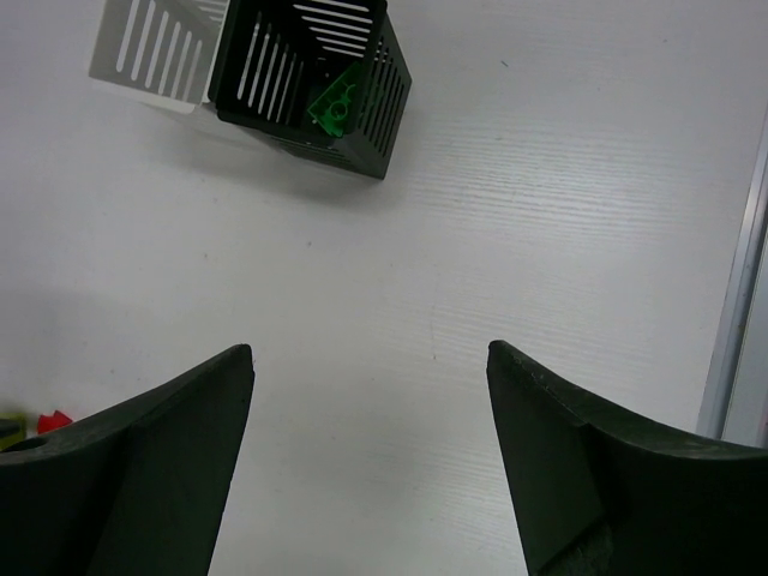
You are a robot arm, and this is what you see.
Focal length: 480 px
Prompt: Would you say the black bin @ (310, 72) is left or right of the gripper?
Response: left

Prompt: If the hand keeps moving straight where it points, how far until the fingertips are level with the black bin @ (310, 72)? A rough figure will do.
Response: 262 millimetres

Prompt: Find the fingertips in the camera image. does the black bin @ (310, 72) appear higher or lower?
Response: higher

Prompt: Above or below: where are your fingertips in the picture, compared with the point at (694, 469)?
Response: above

